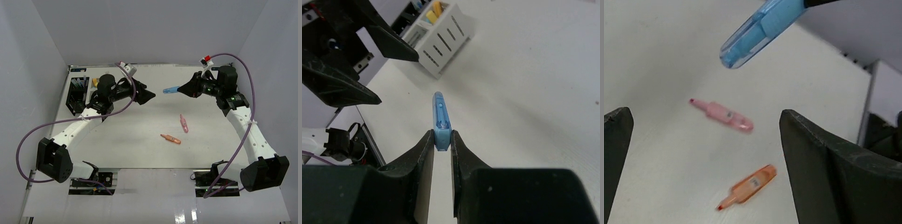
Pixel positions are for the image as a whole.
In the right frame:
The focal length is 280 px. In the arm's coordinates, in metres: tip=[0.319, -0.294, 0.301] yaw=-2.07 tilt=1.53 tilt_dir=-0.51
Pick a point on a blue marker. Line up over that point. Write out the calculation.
Blue marker: pixel (766, 24)
Where the gripper would land: (639, 220)
Gap right in the picture ≈ 0.037 m
Gap up in the picture ≈ 0.070 m
Picture right, in the arm's axes = (cos(yaw), sin(yaw)) = (cos(-2.07), sin(-2.07)) = (-0.479, -0.878)
Picture up, in the arm's axes = (-sin(yaw), cos(yaw)) = (0.878, -0.479)
Move = gap right * picture right + gap up * picture up = 0.037 * (-0.479, -0.878) + 0.070 * (0.878, -0.479) = (0.044, -0.066) m
Target = tip + move = (0.319, -0.294) + (0.044, -0.066) = (0.363, -0.360) m
Distance to move = sqrt(0.044^2 + (-0.066)^2) = 0.079 m
Lined up before moving (within 0.02 m)? 0.079 >= 0.02, so no
